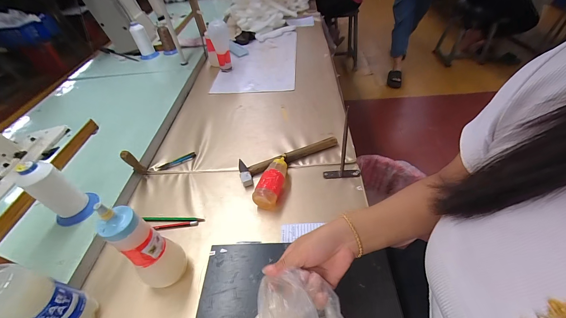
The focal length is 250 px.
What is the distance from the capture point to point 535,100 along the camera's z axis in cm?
20.1

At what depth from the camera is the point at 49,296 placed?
1.080 ft

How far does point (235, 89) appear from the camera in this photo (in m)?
0.86

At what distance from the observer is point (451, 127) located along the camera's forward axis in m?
1.75

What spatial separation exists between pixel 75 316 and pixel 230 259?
9.14 inches

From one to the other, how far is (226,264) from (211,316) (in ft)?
0.25

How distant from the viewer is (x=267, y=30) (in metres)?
1.20

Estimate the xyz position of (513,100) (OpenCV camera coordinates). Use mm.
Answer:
(201, -51, 215)

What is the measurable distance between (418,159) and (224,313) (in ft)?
5.64

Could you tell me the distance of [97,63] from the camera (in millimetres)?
1022

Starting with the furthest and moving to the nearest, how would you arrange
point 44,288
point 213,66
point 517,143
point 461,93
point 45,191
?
point 461,93
point 213,66
point 45,191
point 44,288
point 517,143

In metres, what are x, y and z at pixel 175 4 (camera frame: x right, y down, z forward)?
(-0.726, -1.040, 1.665)

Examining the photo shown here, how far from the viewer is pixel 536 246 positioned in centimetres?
18.0

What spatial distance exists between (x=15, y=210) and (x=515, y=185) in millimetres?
798

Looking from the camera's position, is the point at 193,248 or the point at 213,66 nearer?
the point at 193,248

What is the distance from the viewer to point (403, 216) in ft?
1.20

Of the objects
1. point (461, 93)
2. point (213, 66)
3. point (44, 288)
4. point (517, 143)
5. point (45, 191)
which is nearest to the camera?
point (517, 143)

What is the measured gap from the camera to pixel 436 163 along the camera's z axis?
1.67 meters

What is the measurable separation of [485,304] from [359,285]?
0.20 metres

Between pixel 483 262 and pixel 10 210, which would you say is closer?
pixel 483 262

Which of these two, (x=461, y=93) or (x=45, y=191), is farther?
(x=461, y=93)

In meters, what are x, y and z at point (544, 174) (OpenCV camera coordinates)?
(0.182, 0.011, 0.172)

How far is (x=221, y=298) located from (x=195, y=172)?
31.8 centimetres
